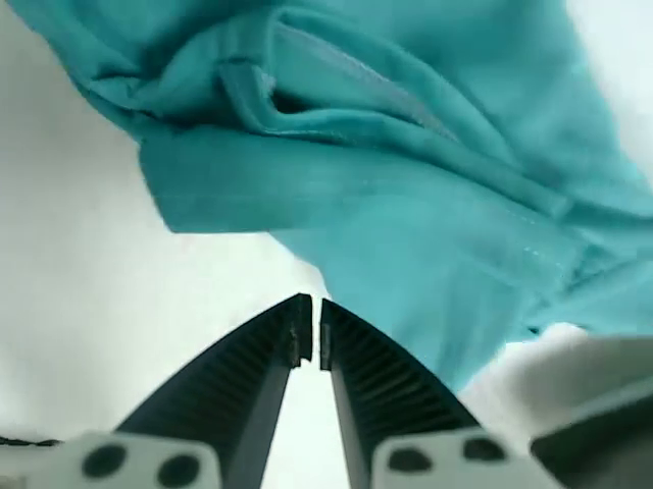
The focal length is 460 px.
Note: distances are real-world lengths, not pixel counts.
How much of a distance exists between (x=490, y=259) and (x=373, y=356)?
0.280 feet

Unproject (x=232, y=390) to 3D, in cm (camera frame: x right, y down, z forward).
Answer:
(-2.1, 2.9, 9.2)

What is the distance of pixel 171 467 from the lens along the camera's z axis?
7.0cm

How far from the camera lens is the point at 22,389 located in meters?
0.23

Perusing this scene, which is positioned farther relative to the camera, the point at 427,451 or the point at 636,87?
the point at 636,87

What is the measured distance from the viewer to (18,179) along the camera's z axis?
0.574 ft

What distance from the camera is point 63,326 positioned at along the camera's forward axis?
206 mm

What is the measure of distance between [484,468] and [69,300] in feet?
0.62

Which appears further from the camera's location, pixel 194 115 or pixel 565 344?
pixel 565 344

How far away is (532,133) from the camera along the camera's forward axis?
0.16 meters

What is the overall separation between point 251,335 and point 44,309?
0.466 feet

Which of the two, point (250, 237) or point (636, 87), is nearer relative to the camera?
point (636, 87)

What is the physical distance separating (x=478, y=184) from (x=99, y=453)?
0.14 m

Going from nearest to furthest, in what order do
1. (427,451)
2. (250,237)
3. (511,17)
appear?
(427,451) → (511,17) → (250,237)

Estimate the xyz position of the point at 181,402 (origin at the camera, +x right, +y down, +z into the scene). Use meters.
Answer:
(-0.030, 0.030, 0.087)

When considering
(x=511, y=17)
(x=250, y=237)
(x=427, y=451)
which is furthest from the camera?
(x=250, y=237)

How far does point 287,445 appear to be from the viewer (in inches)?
9.15

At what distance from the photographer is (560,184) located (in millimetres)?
162

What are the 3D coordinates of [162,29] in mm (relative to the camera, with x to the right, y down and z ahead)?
(-56, -69, 147)

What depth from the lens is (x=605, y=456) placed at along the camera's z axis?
17.3 centimetres

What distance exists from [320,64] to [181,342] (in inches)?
5.28

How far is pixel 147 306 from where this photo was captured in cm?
19.8

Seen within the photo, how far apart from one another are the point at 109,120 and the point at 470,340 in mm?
158
